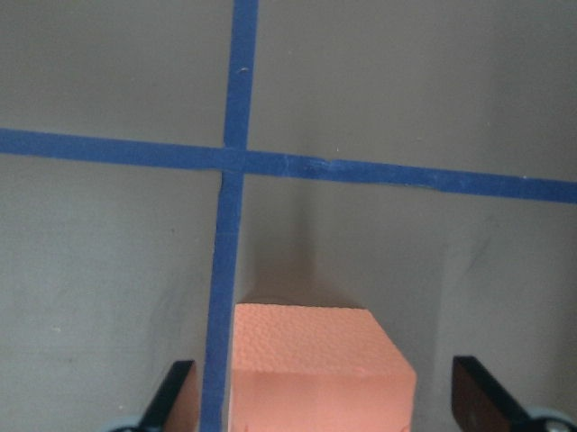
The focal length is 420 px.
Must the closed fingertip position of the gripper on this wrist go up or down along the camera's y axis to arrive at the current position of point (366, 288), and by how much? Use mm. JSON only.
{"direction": "up", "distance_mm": 25}

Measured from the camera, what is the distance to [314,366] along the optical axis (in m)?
0.13

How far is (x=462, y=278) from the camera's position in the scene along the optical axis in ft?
0.63

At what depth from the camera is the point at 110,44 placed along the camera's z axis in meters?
0.17

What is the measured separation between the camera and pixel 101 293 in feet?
0.59

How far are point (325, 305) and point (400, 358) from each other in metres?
0.05

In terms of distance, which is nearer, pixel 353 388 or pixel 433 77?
pixel 353 388

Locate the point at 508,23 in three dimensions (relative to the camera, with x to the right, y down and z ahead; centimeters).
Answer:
(9.3, -8.2, 17.8)

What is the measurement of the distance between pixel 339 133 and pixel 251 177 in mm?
42

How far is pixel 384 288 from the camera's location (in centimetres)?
19.0

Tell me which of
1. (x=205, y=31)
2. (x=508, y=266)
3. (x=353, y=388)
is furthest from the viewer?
(x=508, y=266)

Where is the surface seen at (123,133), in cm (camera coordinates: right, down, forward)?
(-6.8, -3.4, 17.2)

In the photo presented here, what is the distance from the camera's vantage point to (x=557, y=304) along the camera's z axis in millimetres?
199

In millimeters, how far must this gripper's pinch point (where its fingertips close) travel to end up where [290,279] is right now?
41

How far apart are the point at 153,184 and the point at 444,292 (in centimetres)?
13.8

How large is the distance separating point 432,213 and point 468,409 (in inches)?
3.64

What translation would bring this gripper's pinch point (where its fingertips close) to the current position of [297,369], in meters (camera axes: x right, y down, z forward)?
(-0.009, -0.011, -0.033)

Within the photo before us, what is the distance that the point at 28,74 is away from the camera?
0.542 ft

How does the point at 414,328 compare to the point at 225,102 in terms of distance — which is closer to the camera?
the point at 225,102

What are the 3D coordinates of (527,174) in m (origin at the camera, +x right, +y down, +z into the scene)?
(0.107, -0.019, 0.189)

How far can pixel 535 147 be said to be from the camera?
0.19 meters

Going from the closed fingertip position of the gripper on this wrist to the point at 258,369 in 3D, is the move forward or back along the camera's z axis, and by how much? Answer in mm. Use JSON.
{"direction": "back", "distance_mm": 34}

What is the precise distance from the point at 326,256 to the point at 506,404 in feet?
0.30

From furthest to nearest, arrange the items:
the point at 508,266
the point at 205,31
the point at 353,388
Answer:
the point at 508,266 → the point at 205,31 → the point at 353,388

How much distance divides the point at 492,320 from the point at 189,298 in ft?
0.46

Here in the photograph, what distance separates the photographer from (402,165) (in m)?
0.18

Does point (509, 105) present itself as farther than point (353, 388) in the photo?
Yes
